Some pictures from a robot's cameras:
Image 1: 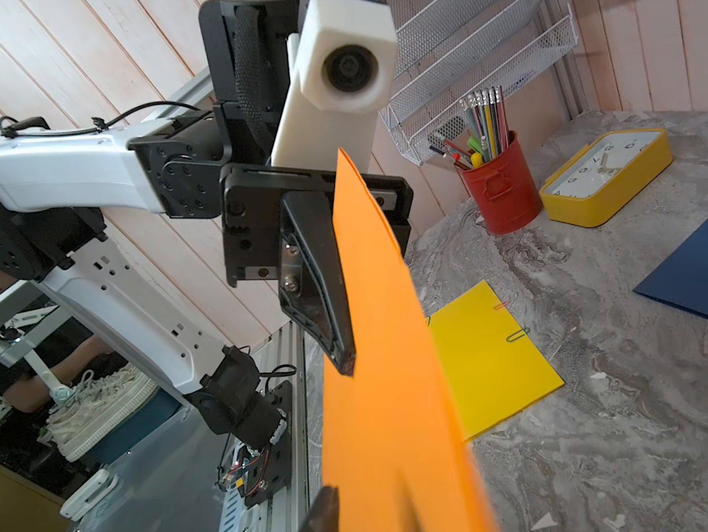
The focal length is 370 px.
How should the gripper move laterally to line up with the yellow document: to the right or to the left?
right
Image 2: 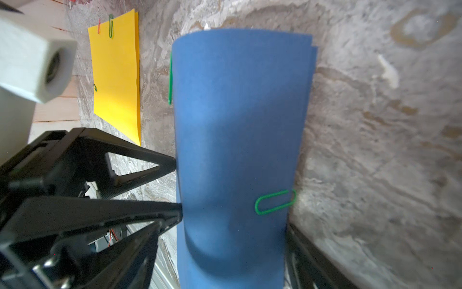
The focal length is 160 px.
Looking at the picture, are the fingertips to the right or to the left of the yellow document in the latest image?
right
